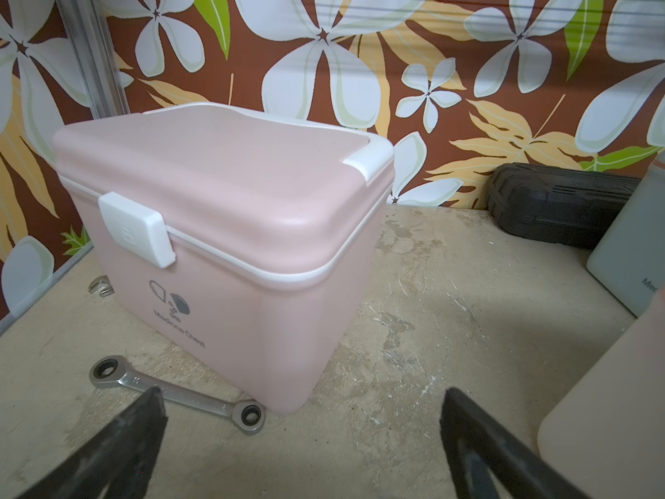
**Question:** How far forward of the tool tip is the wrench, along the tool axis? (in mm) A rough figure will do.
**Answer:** approx. 75 millimeters

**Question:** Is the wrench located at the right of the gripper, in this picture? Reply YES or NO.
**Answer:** NO

